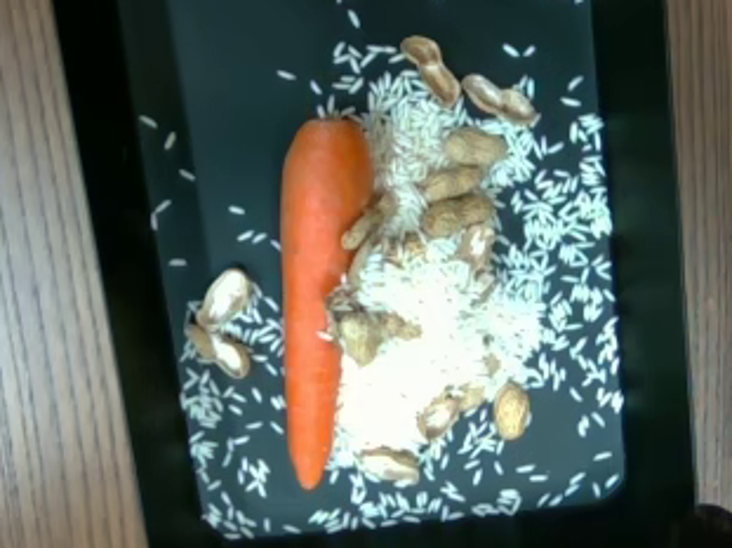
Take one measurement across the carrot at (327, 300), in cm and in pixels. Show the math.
True size ≈ 12.7 cm
Edge pixels: (327, 121), (327, 464)
Size in the image = 464 - 121 = 343 px
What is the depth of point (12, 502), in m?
0.311
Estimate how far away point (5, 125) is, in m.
0.286
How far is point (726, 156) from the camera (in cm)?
27.4
